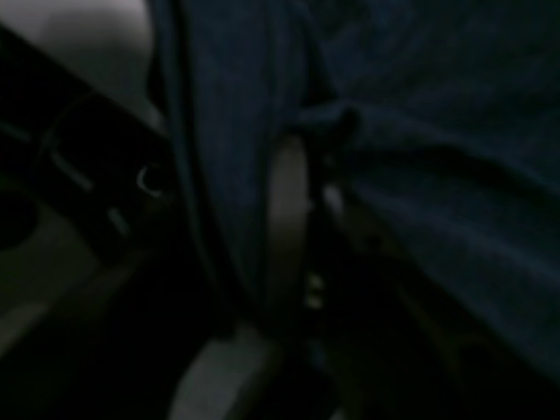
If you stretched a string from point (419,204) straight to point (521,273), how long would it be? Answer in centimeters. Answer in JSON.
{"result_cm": 4.0}
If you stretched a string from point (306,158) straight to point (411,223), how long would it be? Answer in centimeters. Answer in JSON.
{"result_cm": 5.6}
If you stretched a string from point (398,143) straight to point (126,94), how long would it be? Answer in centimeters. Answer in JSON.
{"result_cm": 8.8}
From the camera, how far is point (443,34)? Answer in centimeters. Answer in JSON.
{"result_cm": 14.9}
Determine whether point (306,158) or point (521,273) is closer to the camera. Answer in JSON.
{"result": "point (306,158)"}
